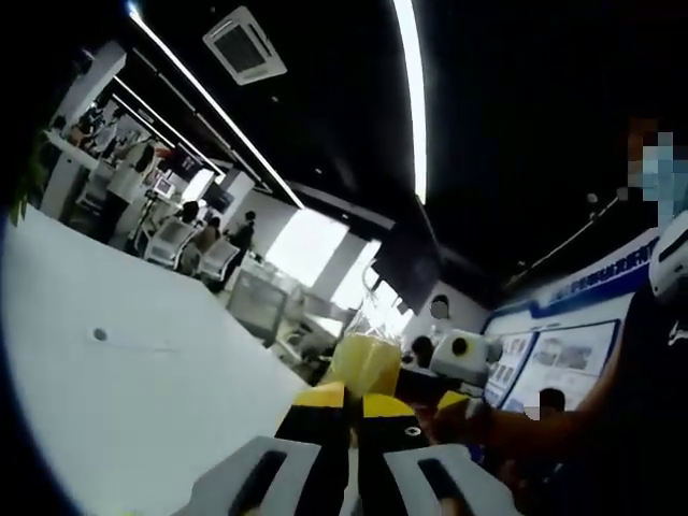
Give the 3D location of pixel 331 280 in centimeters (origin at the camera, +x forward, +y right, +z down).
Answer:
(472.5, -50.2, 3.0)

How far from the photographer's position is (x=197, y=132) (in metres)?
3.786

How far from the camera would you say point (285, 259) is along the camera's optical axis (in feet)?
16.326

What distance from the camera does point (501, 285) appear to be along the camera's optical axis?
3.447 m

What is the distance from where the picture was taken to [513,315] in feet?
8.788

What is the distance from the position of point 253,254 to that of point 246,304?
118.98 inches

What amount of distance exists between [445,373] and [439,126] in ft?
7.165

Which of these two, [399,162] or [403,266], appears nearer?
[403,266]

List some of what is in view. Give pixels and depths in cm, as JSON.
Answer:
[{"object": "yellow silicone block", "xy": [366, 363], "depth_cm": 11.3}]

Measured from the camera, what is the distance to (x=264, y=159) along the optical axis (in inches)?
140.71

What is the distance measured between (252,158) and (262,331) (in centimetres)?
481.6

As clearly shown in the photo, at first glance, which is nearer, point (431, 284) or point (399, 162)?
point (431, 284)

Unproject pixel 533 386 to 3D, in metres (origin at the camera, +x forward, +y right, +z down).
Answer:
(1.369, 1.564, 0.948)

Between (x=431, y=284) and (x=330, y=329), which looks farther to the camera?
(x=330, y=329)

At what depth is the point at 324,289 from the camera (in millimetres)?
4686

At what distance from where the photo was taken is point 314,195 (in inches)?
173.50

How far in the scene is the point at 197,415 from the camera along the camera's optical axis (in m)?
0.310

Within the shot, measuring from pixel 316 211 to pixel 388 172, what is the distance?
2.729 meters
